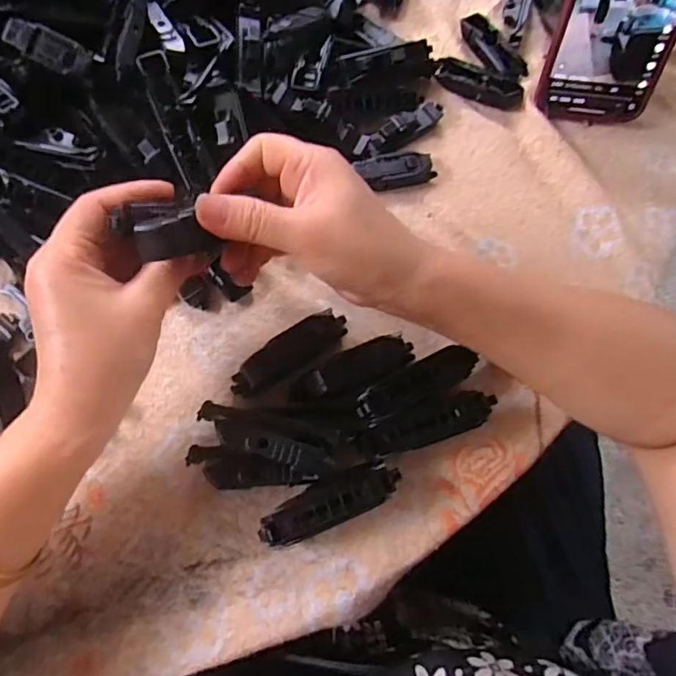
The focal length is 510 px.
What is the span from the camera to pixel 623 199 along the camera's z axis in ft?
1.216

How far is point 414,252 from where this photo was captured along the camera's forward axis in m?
0.250

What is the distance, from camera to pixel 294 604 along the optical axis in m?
0.294

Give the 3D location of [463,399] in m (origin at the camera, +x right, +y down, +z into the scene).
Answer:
(0.070, 0.034, 0.308)

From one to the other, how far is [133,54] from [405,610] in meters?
0.466

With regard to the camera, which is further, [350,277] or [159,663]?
[159,663]

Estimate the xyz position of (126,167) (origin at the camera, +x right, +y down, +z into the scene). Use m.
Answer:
(-0.137, -0.110, 0.310)

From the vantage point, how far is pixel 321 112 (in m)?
0.328

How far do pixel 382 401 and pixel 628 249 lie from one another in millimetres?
199

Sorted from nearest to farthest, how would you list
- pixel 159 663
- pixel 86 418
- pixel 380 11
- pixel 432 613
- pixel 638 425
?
1. pixel 86 418
2. pixel 159 663
3. pixel 638 425
4. pixel 380 11
5. pixel 432 613

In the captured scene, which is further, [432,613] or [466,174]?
[432,613]

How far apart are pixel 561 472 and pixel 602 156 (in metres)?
0.239

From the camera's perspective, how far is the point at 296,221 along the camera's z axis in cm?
23.2

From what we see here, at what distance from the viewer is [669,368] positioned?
0.294 meters

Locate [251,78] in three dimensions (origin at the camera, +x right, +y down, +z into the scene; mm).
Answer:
(-62, -183, 342)

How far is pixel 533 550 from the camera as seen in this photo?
42.6 cm

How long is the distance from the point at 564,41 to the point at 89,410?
0.373 metres

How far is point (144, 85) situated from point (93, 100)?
0.034 meters

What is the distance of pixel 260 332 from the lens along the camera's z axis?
32.8 cm

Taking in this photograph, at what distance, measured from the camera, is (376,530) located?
0.307m

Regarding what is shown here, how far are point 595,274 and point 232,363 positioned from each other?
24.5cm

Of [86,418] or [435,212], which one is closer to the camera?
[86,418]

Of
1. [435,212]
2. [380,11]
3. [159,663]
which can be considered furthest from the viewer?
[380,11]
